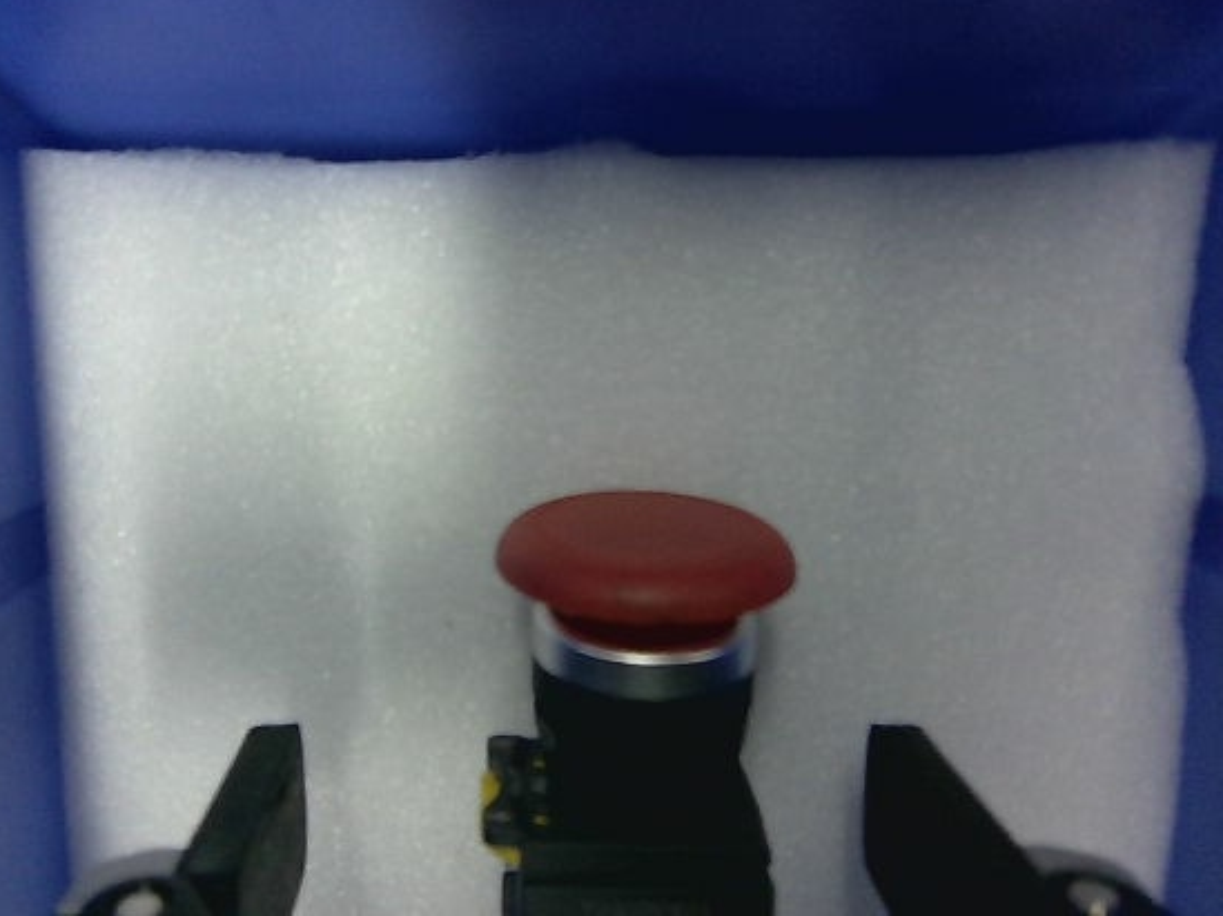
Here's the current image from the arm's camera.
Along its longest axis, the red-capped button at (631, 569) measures 3.8 centimeters.
